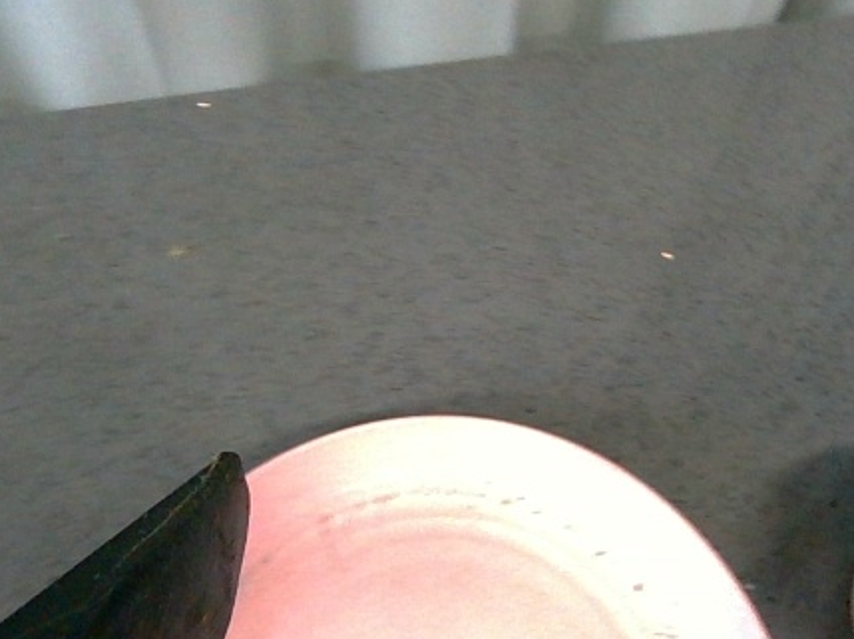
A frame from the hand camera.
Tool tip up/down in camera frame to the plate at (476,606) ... Down
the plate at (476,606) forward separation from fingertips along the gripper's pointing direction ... 120 millimetres
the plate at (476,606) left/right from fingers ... Left by 12 millimetres
